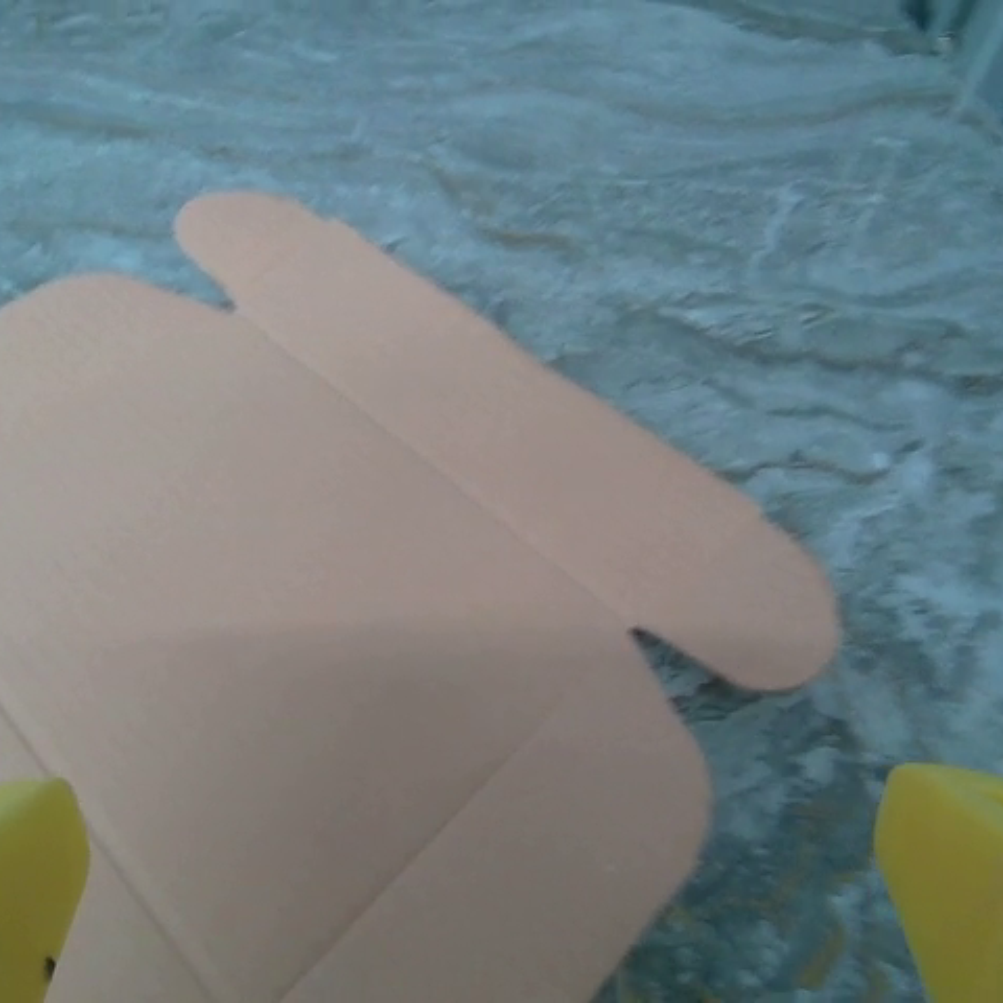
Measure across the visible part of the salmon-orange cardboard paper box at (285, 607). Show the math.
True size ≈ 17.0 cm
Edge pixels: (80, 911), (479, 320)
Apparent size = √((479 − 80)² + (911 − 320)²) = 713 px
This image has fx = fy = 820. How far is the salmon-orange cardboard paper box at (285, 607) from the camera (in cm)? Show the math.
Depth = focal length × true size ÷ apparent size = 820 × 17.0 ÷ 713 = 19.6 cm
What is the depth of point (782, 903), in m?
0.148
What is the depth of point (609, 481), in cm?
20.3
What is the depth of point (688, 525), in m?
0.196
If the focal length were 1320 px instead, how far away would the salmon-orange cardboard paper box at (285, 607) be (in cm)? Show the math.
Depth = focal length × true size ÷ apparent size = 1320 × 17.0 ÷ 713 = 31.5 cm
